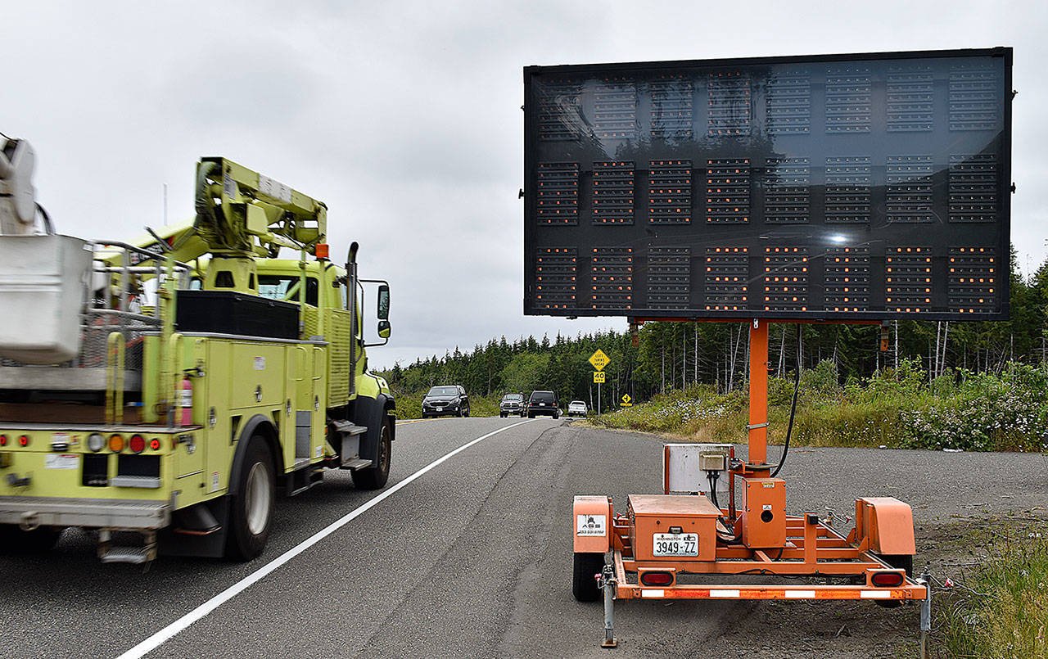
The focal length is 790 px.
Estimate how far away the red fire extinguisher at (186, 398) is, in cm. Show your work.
Edge pixels: (185, 377), (184, 426)
Real span: about 37.1 cm
Span in pixels = sqrt((185 - 184)^2 + (426 - 377)^2) = 49 px
Depth = focal length * real span / span in pixels = 790 * 37.1 / 49 = 598.1 cm
